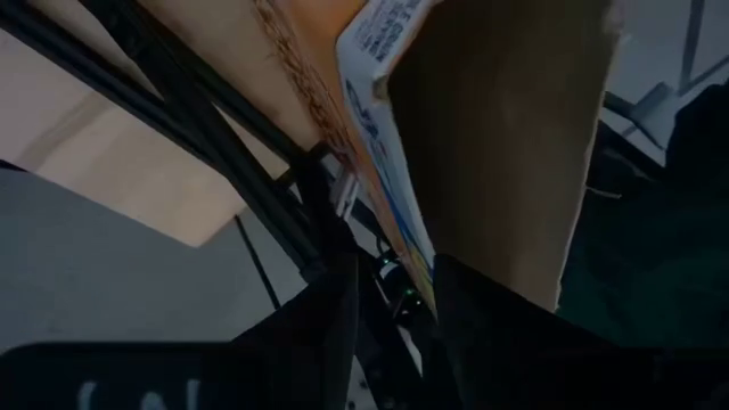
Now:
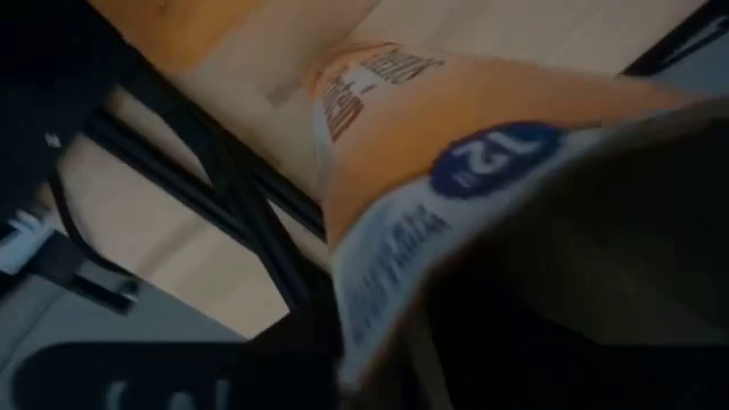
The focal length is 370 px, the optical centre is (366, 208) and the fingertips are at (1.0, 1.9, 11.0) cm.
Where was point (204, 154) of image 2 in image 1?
[107, 15]
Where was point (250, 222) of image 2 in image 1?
[184, 104]
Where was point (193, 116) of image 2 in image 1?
out of view
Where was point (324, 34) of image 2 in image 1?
out of view
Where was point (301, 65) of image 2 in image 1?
out of view
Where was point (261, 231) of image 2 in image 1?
[199, 116]
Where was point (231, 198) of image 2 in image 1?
[143, 69]
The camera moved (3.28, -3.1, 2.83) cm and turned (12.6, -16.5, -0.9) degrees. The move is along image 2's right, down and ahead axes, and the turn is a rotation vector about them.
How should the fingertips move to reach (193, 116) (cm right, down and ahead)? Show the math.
In image 1: out of view, so can't triangulate
Estimated depth ≈ 30.4 cm
Right of the camera ≈ -14.4 cm
Down from the camera ≈ -7.6 cm
Offset = (right, down, depth) - fingertips = (-14.4, -7.6, 30.4) - (1.0, 1.9, 11.0) = (-15.4, -9.5, 19.4) cm
Is that point where the fingertips would close? no
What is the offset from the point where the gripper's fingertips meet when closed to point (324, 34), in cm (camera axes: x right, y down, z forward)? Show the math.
In image 1: out of view, so can't triangulate
Estimated depth ≈ 30.5 cm
Right of the camera = (x - centre x) × depth / focal length = (324 - 366) × 30.5 / 370 = -3.5 cm
Down from the camera = (y - centre y) × depth / focal length = (34 - 208) × 30.5 / 370 = -14.3 cm
Offset = (right, down, depth) - fingertips = (-3.5, -14.3, 30.5) - (1.0, 1.9, 11.0) = (-4.5, -16.2, 19.5) cm
Is that point where the fingertips would close? no
